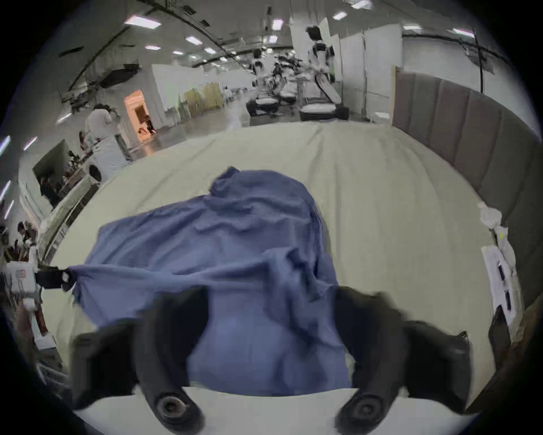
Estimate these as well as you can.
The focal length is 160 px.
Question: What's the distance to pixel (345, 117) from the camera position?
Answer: 1.8 m

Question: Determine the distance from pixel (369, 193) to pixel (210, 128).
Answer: 4.1 m

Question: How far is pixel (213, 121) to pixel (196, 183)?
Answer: 4.8 m

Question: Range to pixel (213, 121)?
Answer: 4.0 m

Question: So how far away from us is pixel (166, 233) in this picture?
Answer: 0.3 m

